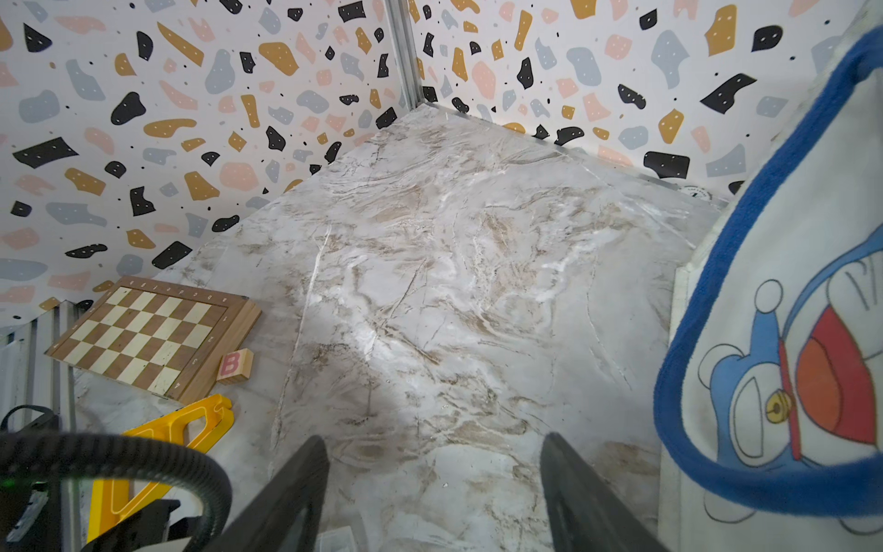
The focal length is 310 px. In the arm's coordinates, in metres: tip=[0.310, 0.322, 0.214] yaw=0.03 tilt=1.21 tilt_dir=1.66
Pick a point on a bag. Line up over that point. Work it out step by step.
Bag: at (788, 296)
Where the gripper would land: (477, 526)
Error right in the image: about 0.201 m
Error up in the image: about 0.090 m
Image right, in the arm's axes = (cos(yaw), sin(yaw)) = (cos(0.03), sin(0.03)) = (1.000, 0.030)
Image up, in the arm's axes = (-sin(yaw), cos(yaw)) = (-0.030, 1.000)
Move = error right * image right + error up * image up = 0.201 * (1.000, 0.030) + 0.090 * (-0.030, 1.000) = (0.198, 0.096) m
Goal = tip + move = (0.310, 0.322) + (0.198, 0.096) = (0.508, 0.418) m
Distance to move = sqrt(0.198^2 + 0.096^2) = 0.220 m
Lined up before the move (within 0.02 m)? 0.220 >= 0.02, so no
